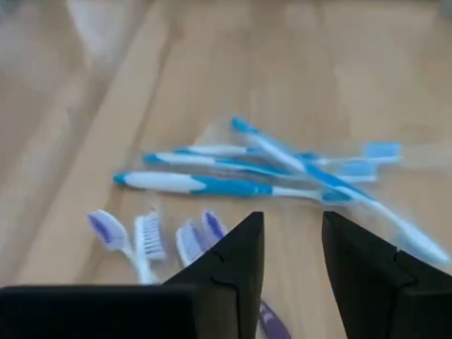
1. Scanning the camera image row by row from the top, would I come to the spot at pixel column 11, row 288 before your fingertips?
no
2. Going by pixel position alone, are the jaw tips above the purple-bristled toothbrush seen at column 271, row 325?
yes
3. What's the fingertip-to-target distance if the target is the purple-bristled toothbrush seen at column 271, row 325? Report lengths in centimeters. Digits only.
8.9
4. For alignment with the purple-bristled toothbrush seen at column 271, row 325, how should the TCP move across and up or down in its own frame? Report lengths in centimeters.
left by 0.6 and down by 8.3
